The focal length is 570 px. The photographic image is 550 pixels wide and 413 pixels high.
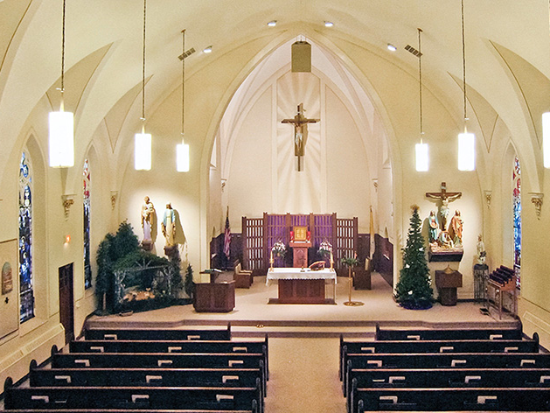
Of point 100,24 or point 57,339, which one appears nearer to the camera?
point 100,24

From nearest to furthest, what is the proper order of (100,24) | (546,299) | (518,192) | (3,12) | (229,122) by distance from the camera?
(3,12) < (100,24) < (546,299) < (518,192) < (229,122)

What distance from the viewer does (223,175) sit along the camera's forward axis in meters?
20.2

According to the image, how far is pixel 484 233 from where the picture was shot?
582 inches

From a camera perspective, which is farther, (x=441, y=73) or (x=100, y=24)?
(x=441, y=73)

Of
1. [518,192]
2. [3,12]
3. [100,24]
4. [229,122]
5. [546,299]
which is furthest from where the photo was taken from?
[229,122]

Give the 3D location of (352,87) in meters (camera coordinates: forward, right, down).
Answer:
(18.18, 2.49, -3.82)

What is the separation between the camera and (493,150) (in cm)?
1425

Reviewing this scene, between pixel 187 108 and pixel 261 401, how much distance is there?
31.5 ft

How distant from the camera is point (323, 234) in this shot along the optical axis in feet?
63.4

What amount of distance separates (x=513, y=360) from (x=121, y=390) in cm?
531

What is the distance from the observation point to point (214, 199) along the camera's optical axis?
727 inches

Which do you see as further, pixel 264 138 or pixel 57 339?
pixel 264 138

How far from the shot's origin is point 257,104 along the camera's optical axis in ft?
66.4

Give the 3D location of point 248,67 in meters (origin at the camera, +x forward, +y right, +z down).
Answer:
(14.91, -0.68, -3.61)

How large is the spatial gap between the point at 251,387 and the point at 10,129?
5.42 meters

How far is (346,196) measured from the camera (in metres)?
20.4

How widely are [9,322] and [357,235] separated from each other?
1174 cm

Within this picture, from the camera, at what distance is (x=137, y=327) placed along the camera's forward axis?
1326cm

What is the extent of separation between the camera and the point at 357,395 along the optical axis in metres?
6.55

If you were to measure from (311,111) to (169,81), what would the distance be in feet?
22.9

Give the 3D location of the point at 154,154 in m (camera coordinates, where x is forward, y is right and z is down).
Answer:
(15.18, -3.17, -1.37)

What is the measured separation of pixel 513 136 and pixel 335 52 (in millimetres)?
5096
